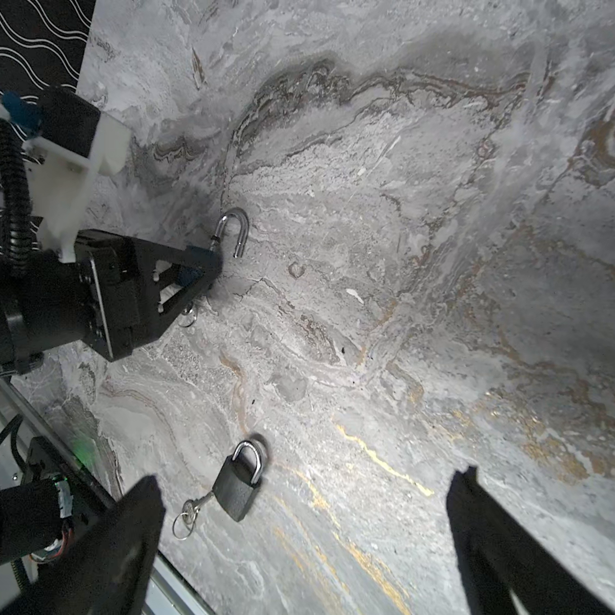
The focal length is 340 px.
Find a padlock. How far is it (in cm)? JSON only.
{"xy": [238, 481], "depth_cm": 24.4}
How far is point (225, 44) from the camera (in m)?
0.327
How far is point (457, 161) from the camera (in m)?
0.199
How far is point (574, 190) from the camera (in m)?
0.167
